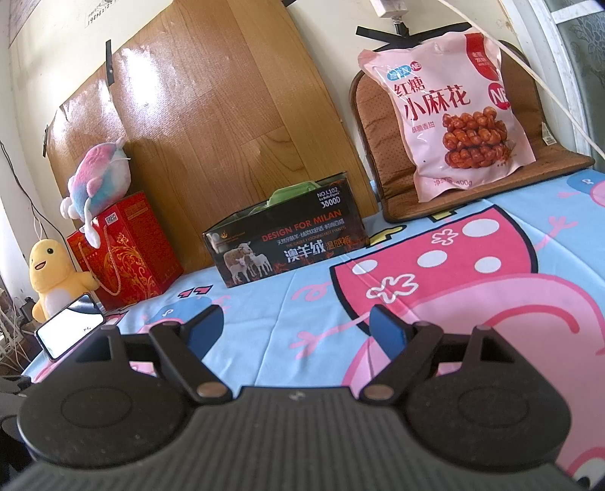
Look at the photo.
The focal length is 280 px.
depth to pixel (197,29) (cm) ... 37.8
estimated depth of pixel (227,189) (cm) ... 50.8
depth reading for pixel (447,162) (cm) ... 33.1
